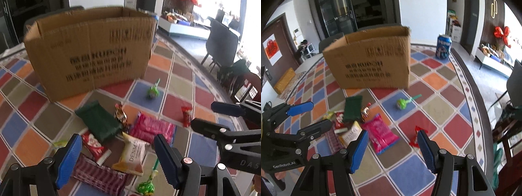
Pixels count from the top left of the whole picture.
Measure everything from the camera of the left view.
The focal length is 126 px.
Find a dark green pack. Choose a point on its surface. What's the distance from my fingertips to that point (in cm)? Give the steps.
Where the fingertips would meet: pixel (117, 135), depth ≈ 13.1 cm
Dark green pack: pixel (100, 122), depth ≈ 21.2 cm
Ahead = object depth - fingertip depth = 21.2 - 13.1 = 8.1 cm
Right of the fingertips ≈ -3.0 cm
Down from the fingertips ≈ -0.3 cm
Distance = sqrt(ahead^2 + right^2 + down^2) = sqrt(8.1^2 + (-3.0)^2 + (-0.3)^2) = 8.6 cm
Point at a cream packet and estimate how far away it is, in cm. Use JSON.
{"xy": [133, 155], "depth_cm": 16.8}
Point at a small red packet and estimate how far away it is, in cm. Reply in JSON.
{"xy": [187, 115], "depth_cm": 22.1}
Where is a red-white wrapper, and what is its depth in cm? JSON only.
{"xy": [93, 145], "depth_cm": 18.3}
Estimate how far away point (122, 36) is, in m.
0.185
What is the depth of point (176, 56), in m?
0.379
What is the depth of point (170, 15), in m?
1.719
